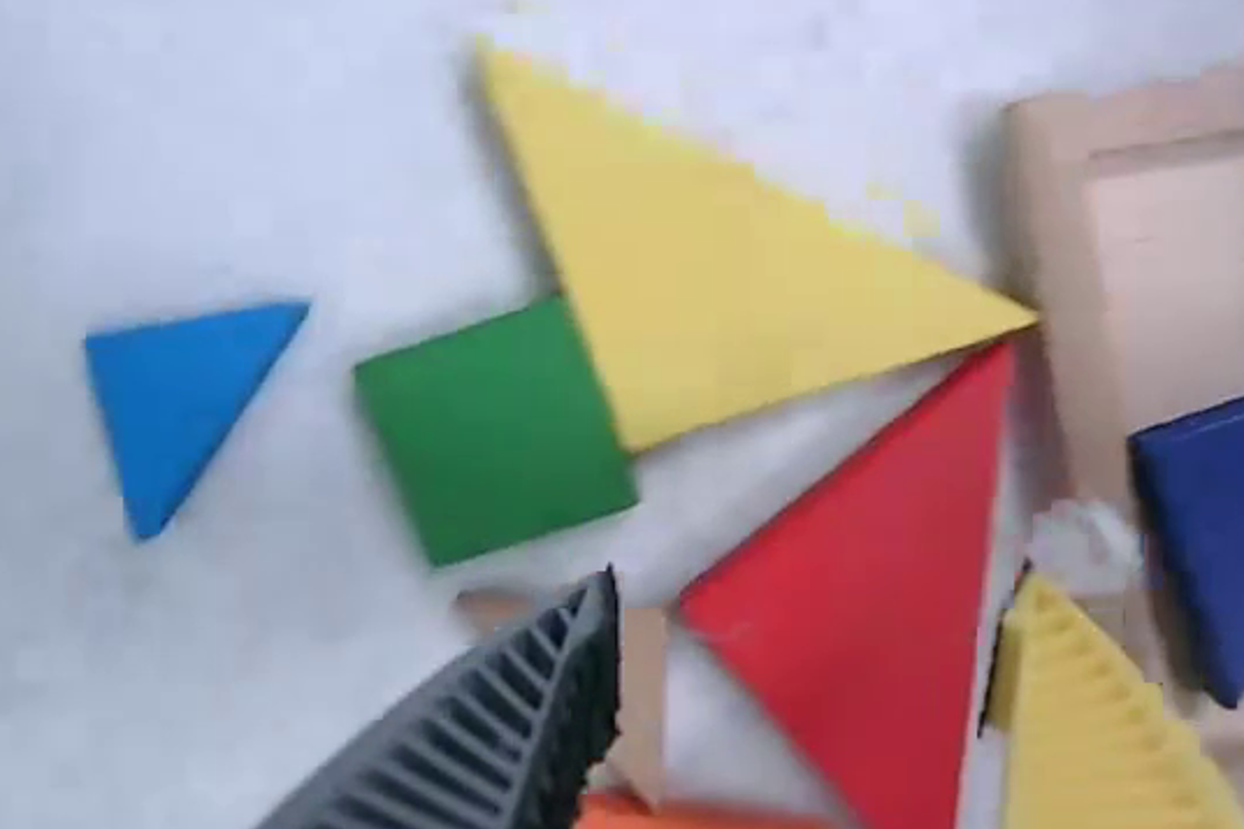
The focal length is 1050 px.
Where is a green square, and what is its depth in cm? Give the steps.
Location: (497, 430)
Endpoints: (391, 470), (604, 397)
Size in the image = √((604 − 391)² + (470 − 397)²) = 225 px
Real size ≈ 3.6 cm
Distance from the camera = focal length × real size / size in the image = 1050 × 3.6 / 225 = 16.8 cm
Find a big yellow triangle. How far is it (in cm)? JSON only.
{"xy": [704, 293], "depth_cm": 16.6}
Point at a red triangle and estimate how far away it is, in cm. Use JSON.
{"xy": [866, 588], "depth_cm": 17.1}
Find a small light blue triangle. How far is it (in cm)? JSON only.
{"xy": [172, 400], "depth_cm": 16.5}
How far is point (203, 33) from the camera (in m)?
0.169
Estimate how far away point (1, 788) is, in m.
0.179
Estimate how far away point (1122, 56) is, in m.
0.171
